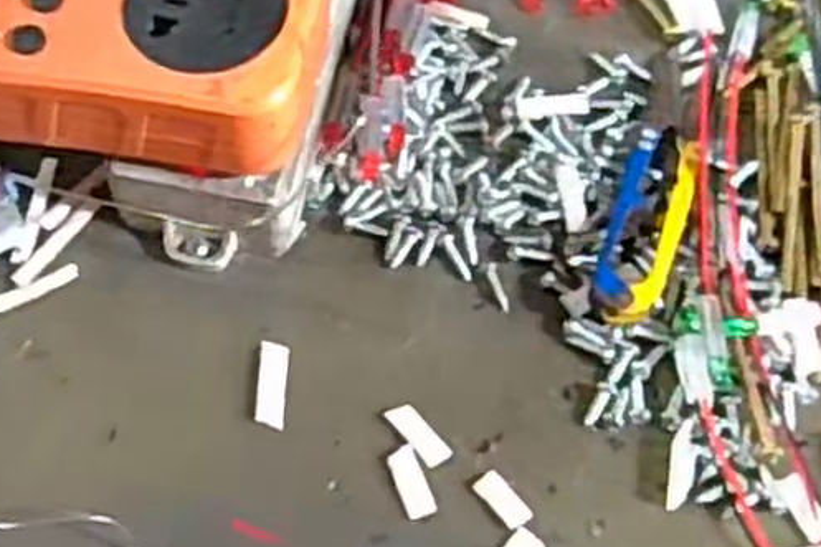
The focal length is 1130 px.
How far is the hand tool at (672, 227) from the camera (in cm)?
32.7
